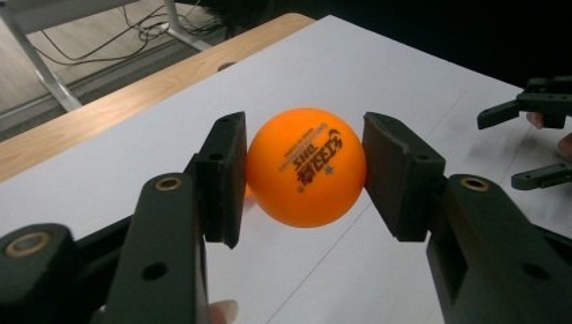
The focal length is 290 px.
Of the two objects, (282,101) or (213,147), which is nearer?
(213,147)

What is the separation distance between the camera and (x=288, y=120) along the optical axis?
0.107 metres

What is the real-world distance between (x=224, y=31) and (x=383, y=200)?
85.94 inches

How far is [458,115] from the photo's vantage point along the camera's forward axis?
40.0cm

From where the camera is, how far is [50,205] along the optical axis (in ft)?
0.952

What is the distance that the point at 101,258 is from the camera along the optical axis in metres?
0.070

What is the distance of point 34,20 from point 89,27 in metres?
0.775

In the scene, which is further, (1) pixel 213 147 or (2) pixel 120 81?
(2) pixel 120 81

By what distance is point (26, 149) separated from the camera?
0.369m

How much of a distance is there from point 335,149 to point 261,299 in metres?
0.182

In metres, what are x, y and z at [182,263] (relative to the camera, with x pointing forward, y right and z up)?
(0.053, -0.019, -0.019)

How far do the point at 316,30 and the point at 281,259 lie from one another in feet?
1.488

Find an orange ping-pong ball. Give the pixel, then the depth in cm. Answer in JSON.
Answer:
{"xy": [306, 165], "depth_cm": 10.0}

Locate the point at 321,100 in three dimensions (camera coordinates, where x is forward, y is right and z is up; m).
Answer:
(0.416, 0.053, 0.087)

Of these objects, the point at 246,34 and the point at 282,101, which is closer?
the point at 282,101

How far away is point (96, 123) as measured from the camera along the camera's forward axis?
40.5 cm

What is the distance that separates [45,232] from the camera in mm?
61

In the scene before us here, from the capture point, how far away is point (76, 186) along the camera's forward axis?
1.005 ft
